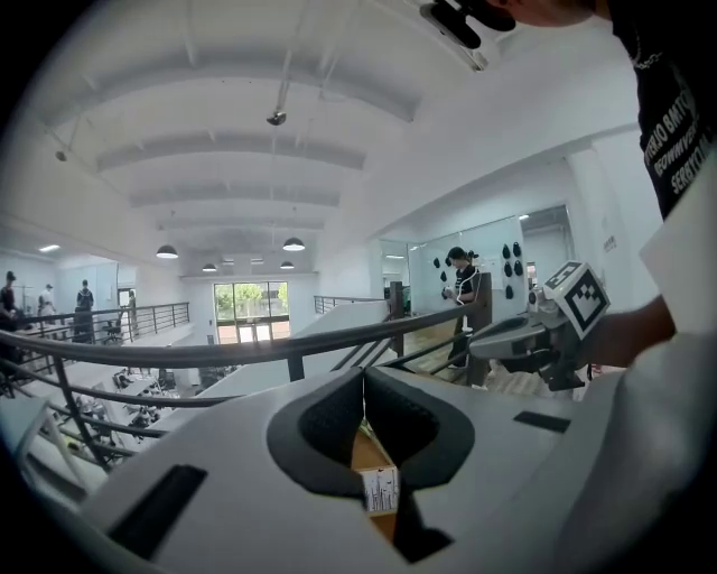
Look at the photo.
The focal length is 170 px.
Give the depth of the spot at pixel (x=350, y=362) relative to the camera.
roughly 225.3 cm
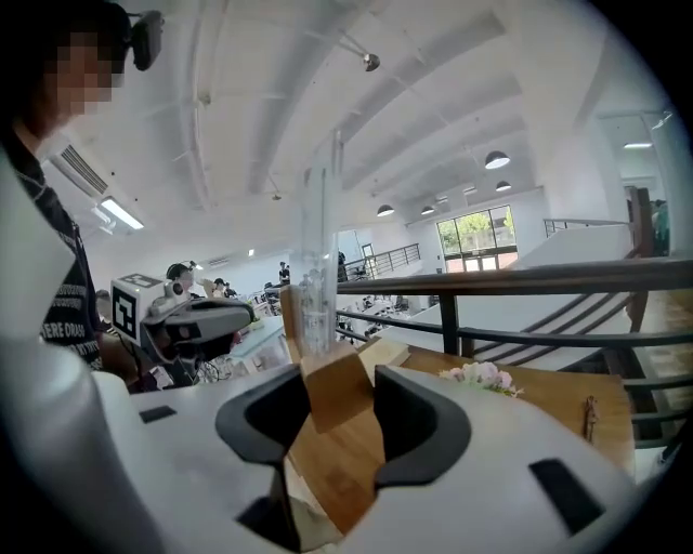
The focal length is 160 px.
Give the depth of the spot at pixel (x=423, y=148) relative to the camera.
roughly 334.8 cm
